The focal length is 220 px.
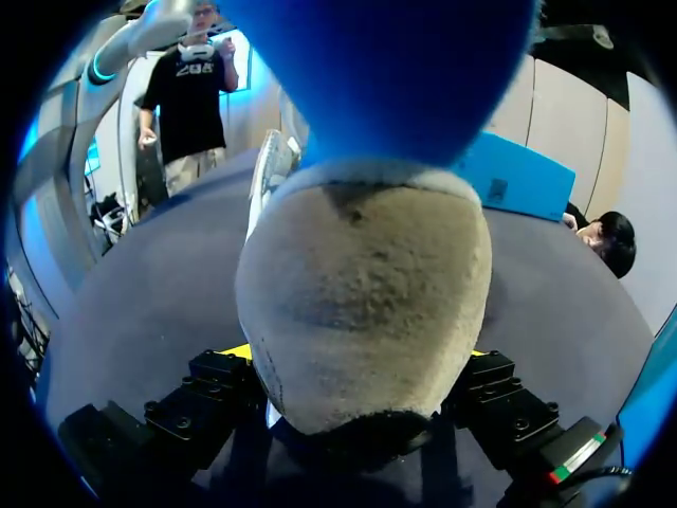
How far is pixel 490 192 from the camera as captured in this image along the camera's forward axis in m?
0.343

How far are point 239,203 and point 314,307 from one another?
331 mm

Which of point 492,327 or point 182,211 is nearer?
point 492,327

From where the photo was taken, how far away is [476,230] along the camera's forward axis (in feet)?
0.157

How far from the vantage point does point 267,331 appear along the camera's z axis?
0.174ft

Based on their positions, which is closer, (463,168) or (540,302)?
(540,302)

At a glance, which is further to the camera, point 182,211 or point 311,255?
point 182,211

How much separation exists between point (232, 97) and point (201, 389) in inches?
84.66

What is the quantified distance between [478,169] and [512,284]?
257 millimetres

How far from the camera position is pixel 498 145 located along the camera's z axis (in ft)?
0.942

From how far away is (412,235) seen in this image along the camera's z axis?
46 millimetres

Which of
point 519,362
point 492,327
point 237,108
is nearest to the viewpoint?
point 519,362

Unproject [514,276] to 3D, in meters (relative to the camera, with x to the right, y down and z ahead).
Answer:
(0.182, 0.018, 0.203)

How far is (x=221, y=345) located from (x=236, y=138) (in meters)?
2.070

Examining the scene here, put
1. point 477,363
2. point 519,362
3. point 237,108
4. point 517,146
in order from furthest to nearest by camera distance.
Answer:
point 237,108, point 517,146, point 519,362, point 477,363

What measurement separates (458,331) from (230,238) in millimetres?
253

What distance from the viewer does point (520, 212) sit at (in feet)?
1.197

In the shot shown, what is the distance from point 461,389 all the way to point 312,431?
0.053m

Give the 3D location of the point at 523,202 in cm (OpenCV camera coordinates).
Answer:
(35.2, -11.9, 35.2)

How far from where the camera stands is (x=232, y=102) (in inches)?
52.93

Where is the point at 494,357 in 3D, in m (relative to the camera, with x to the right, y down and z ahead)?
(0.056, 0.038, 0.069)

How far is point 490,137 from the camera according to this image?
0.291 meters

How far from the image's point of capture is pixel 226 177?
17.38 inches
